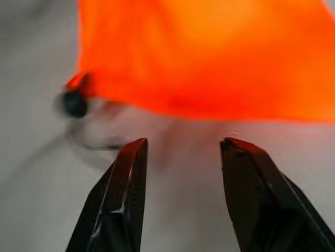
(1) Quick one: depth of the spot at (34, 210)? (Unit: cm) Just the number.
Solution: 12.0
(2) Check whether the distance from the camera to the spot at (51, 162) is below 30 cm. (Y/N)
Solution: Y
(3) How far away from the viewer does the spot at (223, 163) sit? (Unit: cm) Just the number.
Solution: 9.0
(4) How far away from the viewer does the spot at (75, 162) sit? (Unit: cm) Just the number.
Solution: 13.3
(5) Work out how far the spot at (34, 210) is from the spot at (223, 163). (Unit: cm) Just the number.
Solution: 11.2
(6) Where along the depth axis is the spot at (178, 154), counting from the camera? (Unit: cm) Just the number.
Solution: 11.4
